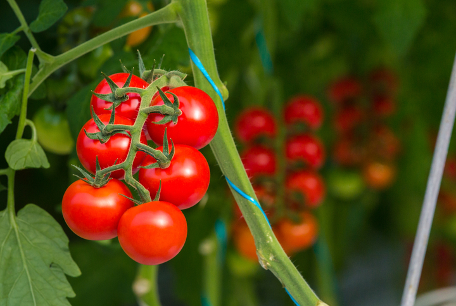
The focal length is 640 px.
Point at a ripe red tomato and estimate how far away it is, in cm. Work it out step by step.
Pixel: (189, 120)
Edges: (147, 130), (217, 111)
Span in pixels = √((217 − 147)² + (130 − 111)²) = 73 px
Real span ≈ 4.8 cm
Distance from the camera = focal length × real span / span in pixels = 640 × 4.8 / 73 = 42.1 cm
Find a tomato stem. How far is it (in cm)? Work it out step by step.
Pixel: (101, 40)
Edges: (33, 77), (175, 9)
Span in pixels = √((175 − 33)² + (77 − 9)²) = 157 px
Real span ≈ 11.6 cm
Distance from the camera = focal length × real span / span in pixels = 640 × 11.6 / 157 = 47.3 cm
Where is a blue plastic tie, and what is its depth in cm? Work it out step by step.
Pixel: (206, 75)
Edges: (189, 48), (224, 109)
Span in pixels = √((224 − 189)² + (109 − 48)²) = 70 px
Real span ≈ 5.1 cm
Distance from the camera = focal length × real span / span in pixels = 640 × 5.1 / 70 = 46.6 cm
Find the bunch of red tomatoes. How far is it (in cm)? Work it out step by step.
Pixel: (172, 175)
Edges: (121, 246), (168, 86)
Span in pixels = √((168 − 121)² + (246 − 86)²) = 167 px
Real span ≈ 10.9 cm
Distance from the camera = focal length × real span / span in pixels = 640 × 10.9 / 167 = 41.8 cm
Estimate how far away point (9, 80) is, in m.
0.490
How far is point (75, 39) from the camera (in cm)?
61.5
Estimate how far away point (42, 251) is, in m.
0.474
